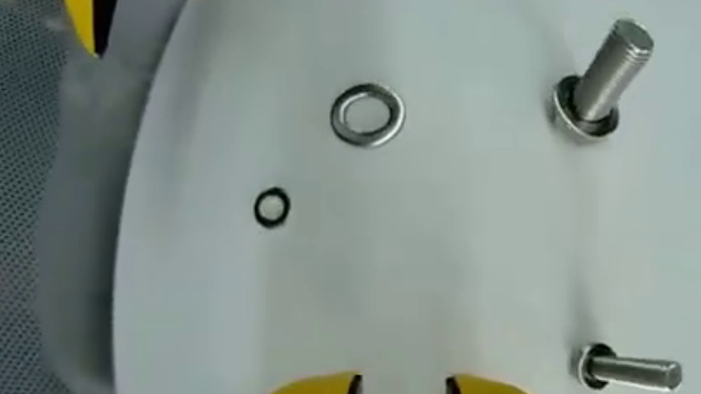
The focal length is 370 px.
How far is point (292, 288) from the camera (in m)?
0.150
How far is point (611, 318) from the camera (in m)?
0.137
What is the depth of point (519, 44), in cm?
18.1
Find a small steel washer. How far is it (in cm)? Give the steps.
Position in the image: (366, 91)
Endpoints: (332, 115), (405, 115)
Size in pixels = 405 - 332 = 73 px
Physical size ~ 3.5 cm
Depth = focal length * physical size / size in pixels = 370 * 3.5 / 73 = 17.7 cm
